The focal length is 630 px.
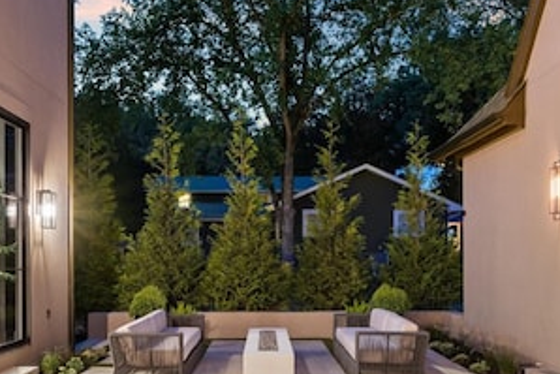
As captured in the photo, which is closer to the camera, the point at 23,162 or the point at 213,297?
the point at 23,162

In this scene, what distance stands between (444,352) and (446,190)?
54.5ft

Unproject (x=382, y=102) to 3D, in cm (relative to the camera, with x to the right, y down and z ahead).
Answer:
(473, -383, 2978)

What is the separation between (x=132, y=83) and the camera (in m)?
20.0

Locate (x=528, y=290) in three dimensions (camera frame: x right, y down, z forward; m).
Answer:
(3.25, 1.37, 8.14)

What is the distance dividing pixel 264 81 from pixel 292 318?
9.66m

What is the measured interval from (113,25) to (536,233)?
616 inches

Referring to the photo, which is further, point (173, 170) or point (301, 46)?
point (301, 46)

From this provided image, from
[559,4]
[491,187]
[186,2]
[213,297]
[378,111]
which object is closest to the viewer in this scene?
[559,4]

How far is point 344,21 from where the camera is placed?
19.6 m

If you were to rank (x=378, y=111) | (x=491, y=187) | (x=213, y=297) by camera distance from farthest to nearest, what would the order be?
(x=378, y=111) → (x=213, y=297) → (x=491, y=187)

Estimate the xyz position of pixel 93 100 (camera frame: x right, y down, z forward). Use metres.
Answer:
(-5.75, -2.59, 19.49)

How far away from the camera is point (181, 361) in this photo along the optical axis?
704 cm

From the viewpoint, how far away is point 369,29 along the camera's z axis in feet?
62.7

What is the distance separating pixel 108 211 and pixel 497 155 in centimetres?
785

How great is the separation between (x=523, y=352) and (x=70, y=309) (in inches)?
262

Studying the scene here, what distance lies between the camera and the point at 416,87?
94.5ft

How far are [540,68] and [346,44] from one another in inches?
464

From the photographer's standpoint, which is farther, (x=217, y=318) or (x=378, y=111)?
(x=378, y=111)

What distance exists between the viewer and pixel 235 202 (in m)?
12.4

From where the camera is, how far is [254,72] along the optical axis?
19.4 meters

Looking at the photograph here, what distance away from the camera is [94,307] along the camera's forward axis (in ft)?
40.5

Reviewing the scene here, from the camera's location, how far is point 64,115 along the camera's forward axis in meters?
10.00
